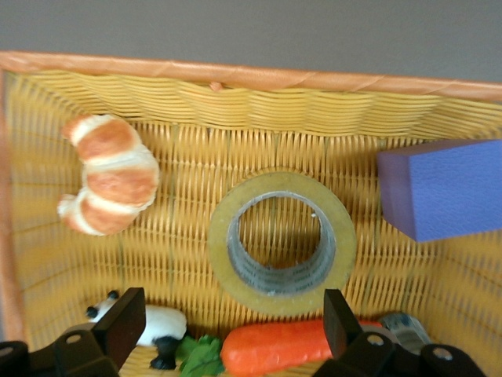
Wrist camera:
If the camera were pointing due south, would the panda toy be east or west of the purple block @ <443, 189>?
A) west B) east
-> B
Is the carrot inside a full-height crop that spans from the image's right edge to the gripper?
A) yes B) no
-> A
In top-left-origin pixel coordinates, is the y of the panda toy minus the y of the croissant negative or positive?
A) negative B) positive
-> B
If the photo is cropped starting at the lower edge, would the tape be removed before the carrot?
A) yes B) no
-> B
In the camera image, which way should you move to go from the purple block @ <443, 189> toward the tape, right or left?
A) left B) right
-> A
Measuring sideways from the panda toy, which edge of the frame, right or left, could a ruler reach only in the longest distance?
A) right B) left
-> A
